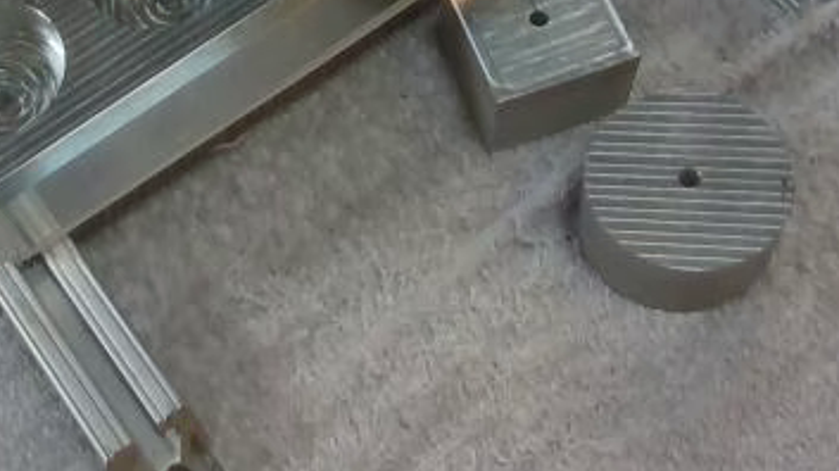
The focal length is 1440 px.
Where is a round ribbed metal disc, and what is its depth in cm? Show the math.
Pixel: (688, 174)
Endpoints: (686, 96), (686, 310)
Span in pixels = 310 - 96 = 214 px
Real span ~ 5.4 cm
Distance = focal length * real span / span in pixels = 1440 * 5.4 / 214 = 36.3 cm
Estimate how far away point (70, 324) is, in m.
0.368
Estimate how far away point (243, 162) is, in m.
0.405
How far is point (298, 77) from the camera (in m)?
0.390
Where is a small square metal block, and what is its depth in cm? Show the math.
Pixel: (545, 55)
Endpoints: (457, 72), (618, 15)
Span in pixels = sqrt((618 - 457)**2 + (72 - 15)**2) = 171 px
Real span ~ 4.4 cm
Distance = focal length * real span / span in pixels = 1440 * 4.4 / 171 = 37.1 cm
